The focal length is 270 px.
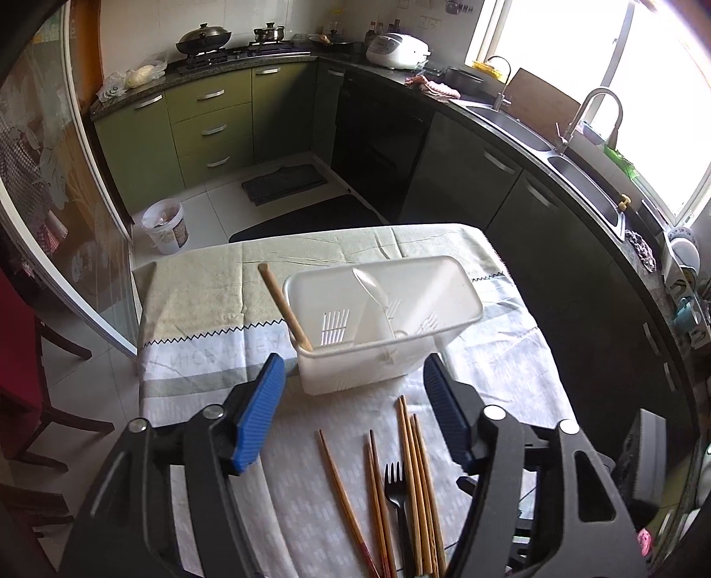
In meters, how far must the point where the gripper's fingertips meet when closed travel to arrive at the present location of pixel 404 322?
0.156

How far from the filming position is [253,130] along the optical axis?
1.331 metres

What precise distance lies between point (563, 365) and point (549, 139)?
3.224 feet

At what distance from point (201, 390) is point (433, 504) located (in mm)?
301

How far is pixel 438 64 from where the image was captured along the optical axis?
105.8cm

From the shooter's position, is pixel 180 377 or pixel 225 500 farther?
pixel 180 377

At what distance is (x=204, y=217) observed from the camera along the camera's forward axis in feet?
4.448

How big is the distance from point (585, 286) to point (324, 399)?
33.98 inches

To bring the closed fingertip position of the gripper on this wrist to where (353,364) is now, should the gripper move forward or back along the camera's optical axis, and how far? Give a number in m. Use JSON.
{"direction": "forward", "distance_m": 0.064}

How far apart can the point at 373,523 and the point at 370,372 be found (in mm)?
181

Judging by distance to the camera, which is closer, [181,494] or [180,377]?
[181,494]

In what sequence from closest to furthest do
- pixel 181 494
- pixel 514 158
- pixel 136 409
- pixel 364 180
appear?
pixel 181 494, pixel 514 158, pixel 136 409, pixel 364 180

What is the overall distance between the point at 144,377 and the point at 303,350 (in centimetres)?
26.1

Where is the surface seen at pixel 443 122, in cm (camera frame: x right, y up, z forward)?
(33.2, 62.1, 82.7)

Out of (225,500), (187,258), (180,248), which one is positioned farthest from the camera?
(180,248)

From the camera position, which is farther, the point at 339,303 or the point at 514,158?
the point at 514,158

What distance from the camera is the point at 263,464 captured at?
0.240 meters

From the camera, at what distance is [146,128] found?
2.911 feet

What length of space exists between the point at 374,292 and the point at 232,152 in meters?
1.599

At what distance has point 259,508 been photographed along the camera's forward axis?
8.26 inches

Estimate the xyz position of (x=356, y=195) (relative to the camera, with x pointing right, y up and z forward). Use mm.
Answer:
(20, 581, 1593)

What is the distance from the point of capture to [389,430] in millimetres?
282

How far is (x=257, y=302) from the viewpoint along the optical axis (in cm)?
34.6

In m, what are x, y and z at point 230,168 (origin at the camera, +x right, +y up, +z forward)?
(-0.762, 0.766, 1.454)

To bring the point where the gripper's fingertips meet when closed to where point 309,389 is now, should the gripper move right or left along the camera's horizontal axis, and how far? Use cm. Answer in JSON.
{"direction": "left", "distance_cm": 4.5}

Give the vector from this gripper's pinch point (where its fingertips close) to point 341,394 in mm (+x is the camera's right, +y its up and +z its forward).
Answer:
(-14, -82, 168)

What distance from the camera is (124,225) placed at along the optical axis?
1106 mm
